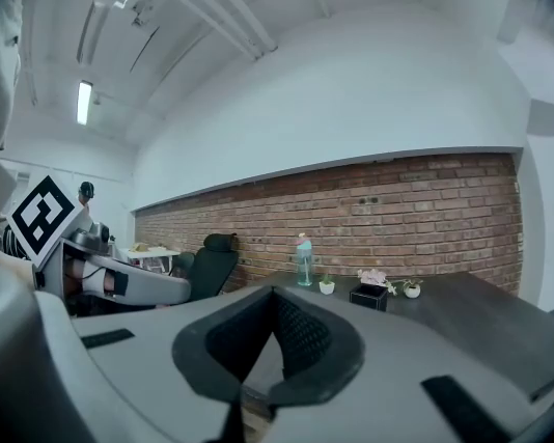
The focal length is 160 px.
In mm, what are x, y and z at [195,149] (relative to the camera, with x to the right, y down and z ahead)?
(-893, -774, 1500)

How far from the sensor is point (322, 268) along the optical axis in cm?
96.7

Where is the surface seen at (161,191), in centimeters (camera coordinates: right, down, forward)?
(-164.6, -40.9, 190.9)

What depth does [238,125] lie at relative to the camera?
47.11 inches

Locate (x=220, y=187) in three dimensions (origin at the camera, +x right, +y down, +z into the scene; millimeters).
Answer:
(-505, -302, 1330)

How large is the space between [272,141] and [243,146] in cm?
27.2

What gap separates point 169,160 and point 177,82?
123.3cm

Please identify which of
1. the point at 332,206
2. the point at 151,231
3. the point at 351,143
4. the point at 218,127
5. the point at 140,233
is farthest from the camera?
the point at 140,233

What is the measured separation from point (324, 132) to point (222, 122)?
1.022 m

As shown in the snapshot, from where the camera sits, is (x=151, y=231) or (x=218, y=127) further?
(x=151, y=231)

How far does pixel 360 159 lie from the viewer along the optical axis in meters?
0.779

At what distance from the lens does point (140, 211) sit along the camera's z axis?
9.278 ft

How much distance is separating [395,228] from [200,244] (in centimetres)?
170.4

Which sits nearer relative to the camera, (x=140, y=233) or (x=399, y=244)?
(x=399, y=244)

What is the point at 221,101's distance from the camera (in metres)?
1.347

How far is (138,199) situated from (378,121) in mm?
3881

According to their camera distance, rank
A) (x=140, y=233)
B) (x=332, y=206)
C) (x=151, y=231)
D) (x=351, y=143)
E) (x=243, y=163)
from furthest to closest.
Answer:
(x=140, y=233), (x=151, y=231), (x=243, y=163), (x=332, y=206), (x=351, y=143)

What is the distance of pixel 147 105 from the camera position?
1.892 meters

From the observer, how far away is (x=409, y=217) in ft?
2.385

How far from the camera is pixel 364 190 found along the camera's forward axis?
853 millimetres

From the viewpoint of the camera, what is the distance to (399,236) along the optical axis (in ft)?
2.466

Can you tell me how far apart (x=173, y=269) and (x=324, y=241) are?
1729 millimetres

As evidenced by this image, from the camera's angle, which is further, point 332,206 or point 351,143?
point 332,206
